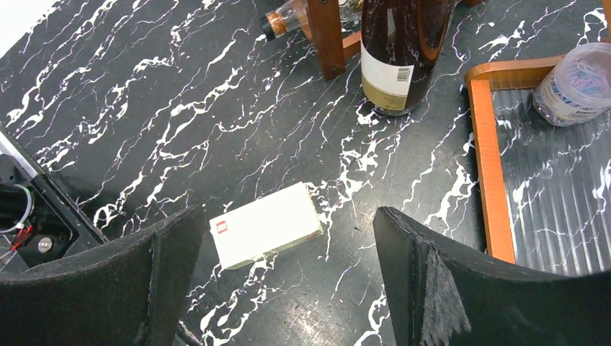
Using clock directions with 12 straight ahead, is the wine bottle @ x=406, y=23 nearer 9 o'clock or 3 o'clock for someone in front of the camera facing it? -> 9 o'clock
Turning the photo upside down by flipping it top to bottom, on which side would the wine bottle @ x=406, y=23 appear, right or left? -> right
